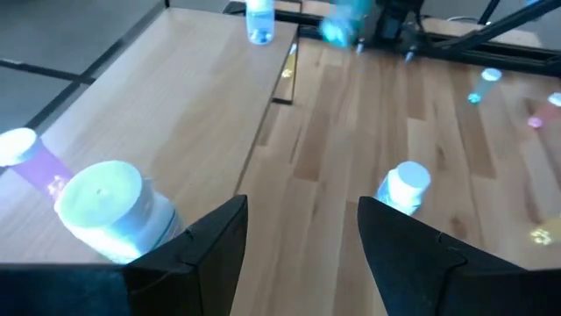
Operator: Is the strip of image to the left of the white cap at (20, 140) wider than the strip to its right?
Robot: no
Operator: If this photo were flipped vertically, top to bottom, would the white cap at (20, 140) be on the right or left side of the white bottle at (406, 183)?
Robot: left
